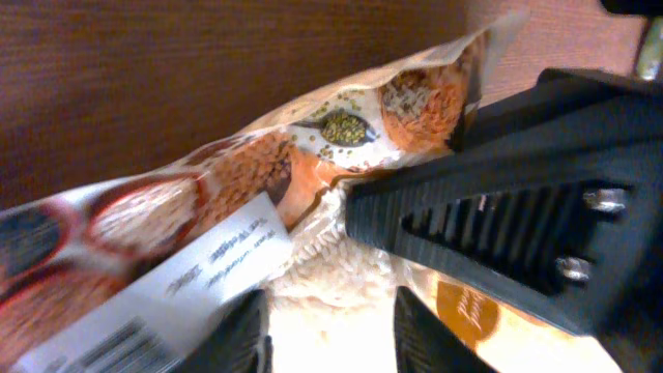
[request] Give the end-effector-frame move to the packet at (376,123), all three parts. No need to be exact.
[reply] 1cm right / 5cm up / 2cm forward
[request] Can you tell me the distance from the gripper's fingers to the white label at (173,306)? No need to be exact.
[reply] 4cm
